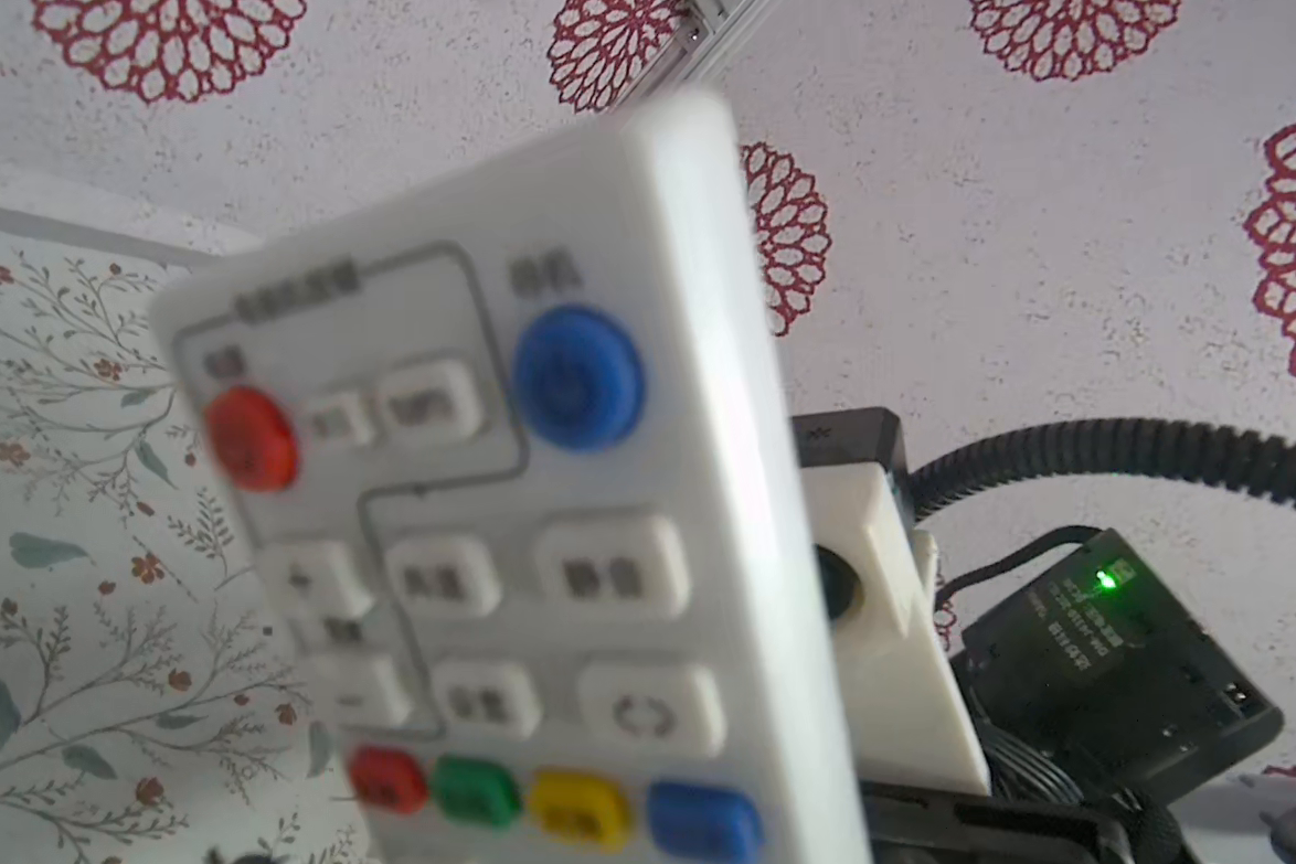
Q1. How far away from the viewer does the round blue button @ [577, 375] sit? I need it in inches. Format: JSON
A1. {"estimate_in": 2}

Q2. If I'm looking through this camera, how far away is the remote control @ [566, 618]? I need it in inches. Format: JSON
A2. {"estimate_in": 3}

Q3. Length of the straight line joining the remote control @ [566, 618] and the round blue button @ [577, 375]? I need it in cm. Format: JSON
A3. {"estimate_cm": 2}

